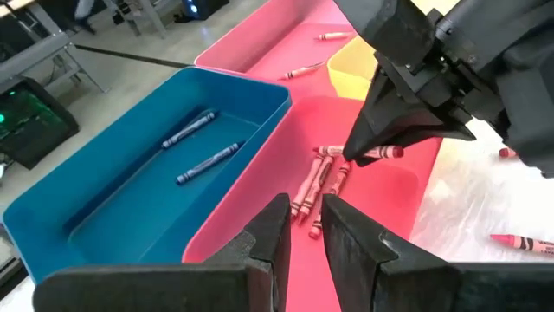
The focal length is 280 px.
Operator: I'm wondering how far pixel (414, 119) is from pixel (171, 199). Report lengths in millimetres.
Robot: About 251 mm
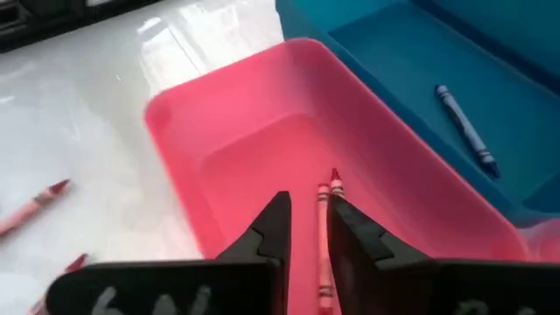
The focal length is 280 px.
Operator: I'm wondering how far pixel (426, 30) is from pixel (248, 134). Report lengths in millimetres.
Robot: About 228 mm
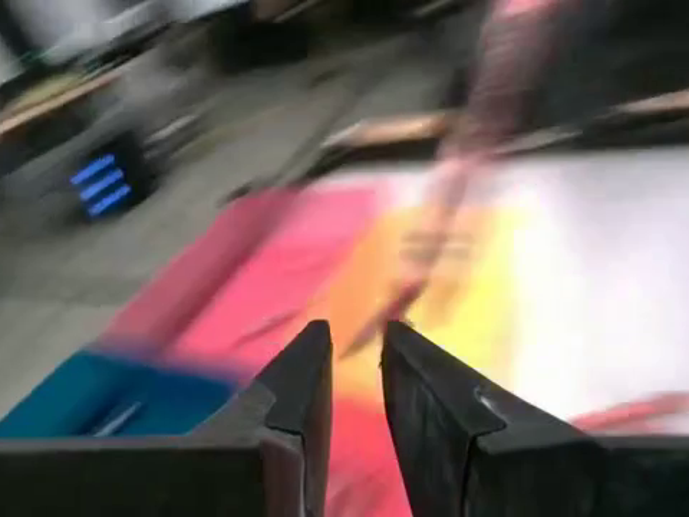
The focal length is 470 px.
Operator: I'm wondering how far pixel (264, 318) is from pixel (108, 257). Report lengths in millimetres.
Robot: About 2316 mm
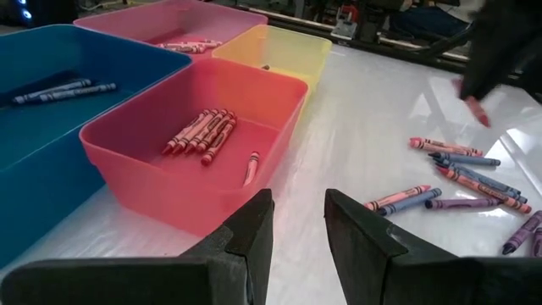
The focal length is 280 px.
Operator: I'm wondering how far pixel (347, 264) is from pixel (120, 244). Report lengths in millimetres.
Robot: About 178 mm
